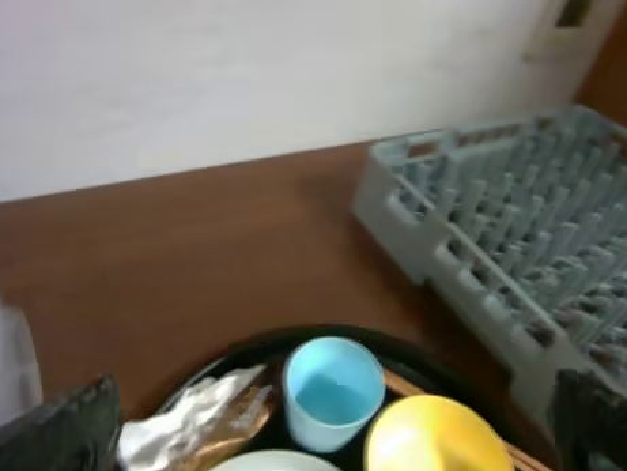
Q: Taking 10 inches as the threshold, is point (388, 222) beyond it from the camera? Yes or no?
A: Yes
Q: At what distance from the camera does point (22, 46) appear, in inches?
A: 18.7
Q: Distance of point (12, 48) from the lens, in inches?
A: 18.5
